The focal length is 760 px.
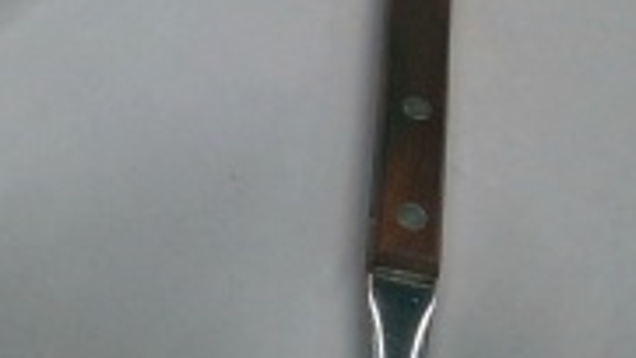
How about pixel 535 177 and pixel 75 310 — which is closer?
pixel 75 310

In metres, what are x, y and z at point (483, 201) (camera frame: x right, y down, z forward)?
(0.033, 0.005, 0.162)

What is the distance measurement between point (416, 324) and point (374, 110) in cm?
5.3

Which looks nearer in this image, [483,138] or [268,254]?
[268,254]

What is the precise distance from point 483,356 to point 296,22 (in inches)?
3.48

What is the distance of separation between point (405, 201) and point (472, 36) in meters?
0.062

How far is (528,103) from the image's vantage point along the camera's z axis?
18.0cm

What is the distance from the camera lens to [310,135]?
0.165 meters

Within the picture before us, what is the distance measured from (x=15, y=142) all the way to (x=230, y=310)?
5.8 centimetres

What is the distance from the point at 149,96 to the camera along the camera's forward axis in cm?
16.4

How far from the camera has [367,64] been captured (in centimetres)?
17.9

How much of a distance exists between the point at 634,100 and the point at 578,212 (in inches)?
1.53

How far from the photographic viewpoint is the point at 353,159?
0.163m

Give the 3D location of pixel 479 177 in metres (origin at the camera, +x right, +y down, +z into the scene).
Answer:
(0.033, 0.000, 0.165)

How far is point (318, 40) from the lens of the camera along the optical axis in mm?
182

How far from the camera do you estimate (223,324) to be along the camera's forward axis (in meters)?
0.137

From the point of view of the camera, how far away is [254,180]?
0.511 feet

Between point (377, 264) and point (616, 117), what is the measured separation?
2.98 inches

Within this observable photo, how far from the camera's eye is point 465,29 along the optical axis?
0.627 ft

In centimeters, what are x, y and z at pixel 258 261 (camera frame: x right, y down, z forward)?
(-1.2, 1.6, 14.5)
